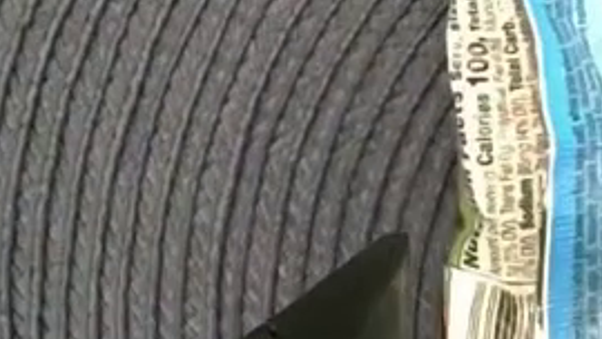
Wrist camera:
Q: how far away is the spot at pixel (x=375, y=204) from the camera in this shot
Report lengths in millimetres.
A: around 128 millimetres
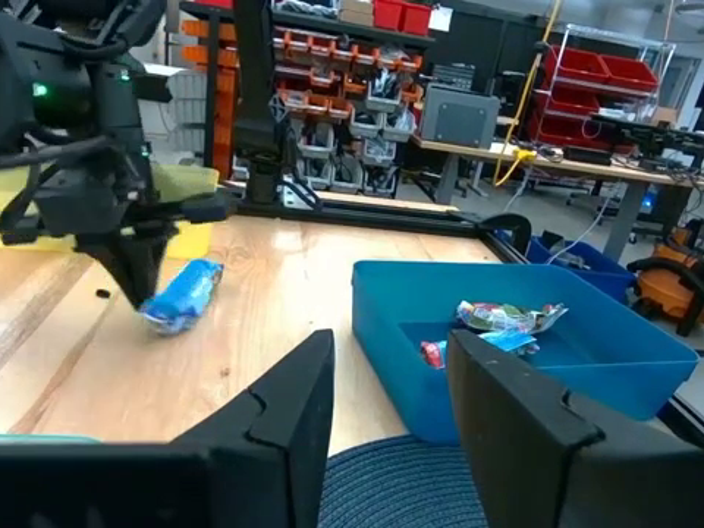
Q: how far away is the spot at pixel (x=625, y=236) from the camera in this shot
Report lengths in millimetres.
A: around 2833 millimetres
